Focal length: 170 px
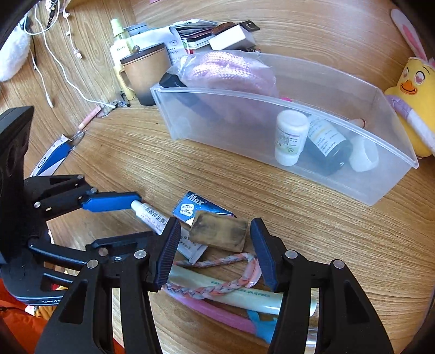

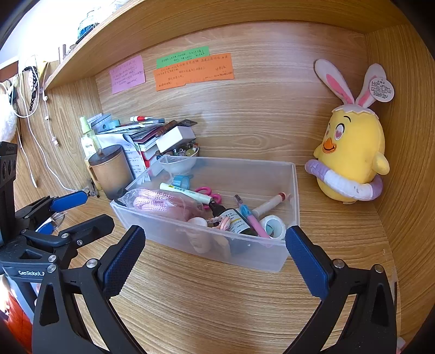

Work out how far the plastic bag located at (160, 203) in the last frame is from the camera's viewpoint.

~18.3 cm

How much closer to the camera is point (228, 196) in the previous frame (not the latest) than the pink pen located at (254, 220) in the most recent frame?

6.4 cm

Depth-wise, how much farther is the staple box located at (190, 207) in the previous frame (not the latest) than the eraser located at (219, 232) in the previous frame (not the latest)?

~2.8 cm

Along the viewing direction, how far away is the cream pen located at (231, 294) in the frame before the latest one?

~8.9 cm

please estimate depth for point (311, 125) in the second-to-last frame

~9.9 cm

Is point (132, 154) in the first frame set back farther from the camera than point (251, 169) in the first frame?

yes

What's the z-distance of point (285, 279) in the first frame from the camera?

~6.1 cm

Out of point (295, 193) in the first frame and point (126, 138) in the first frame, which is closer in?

point (295, 193) in the first frame

